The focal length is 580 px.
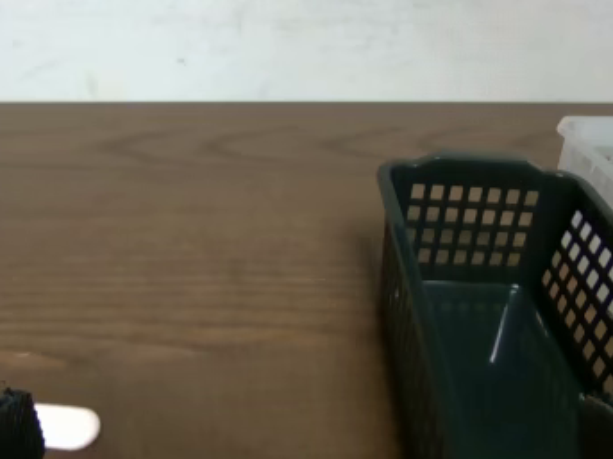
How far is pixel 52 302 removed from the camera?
0.346 m

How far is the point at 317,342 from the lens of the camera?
0.341 metres

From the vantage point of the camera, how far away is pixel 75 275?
367 mm

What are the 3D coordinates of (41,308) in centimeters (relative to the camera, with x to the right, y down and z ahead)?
(-15.7, 4.7, 34.2)

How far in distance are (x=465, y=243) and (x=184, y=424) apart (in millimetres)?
201

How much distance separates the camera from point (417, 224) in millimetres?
354

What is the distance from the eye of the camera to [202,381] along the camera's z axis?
1.013ft

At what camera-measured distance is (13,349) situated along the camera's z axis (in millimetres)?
315

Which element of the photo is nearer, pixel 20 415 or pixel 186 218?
pixel 20 415

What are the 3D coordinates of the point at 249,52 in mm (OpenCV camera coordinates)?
(-58, -179, 584)

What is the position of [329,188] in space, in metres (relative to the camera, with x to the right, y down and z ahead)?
(0.019, -0.034, 0.484)

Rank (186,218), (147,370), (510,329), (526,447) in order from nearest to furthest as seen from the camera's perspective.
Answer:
(526,447) < (147,370) < (510,329) < (186,218)

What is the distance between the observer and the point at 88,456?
26.8 centimetres

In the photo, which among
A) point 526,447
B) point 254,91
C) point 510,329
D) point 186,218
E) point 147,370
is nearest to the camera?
point 526,447

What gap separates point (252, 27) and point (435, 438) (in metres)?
0.455

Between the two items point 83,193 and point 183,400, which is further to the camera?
point 83,193

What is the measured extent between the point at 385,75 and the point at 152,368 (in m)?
0.432

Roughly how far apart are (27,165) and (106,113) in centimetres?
11.4

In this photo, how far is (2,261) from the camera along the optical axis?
37.2 centimetres

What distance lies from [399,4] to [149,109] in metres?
0.275

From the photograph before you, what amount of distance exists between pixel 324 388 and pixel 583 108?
0.542 meters

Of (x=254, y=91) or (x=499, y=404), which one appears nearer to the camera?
(x=499, y=404)

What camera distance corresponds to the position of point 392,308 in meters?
0.322
